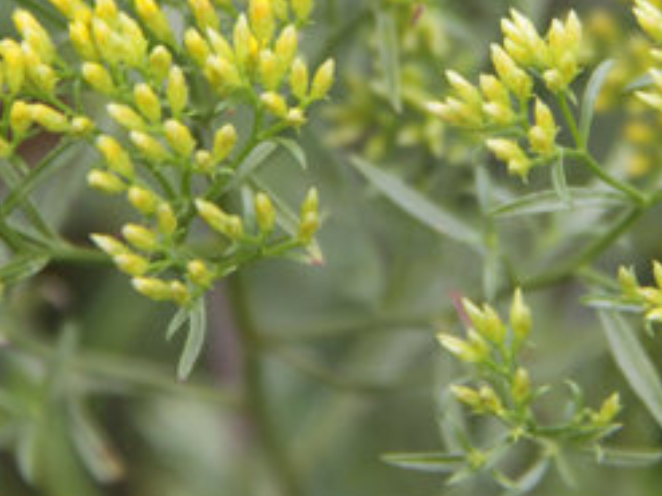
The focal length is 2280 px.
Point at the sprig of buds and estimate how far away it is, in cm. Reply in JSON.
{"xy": [513, 408], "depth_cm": 18.2}
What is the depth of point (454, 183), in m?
0.211
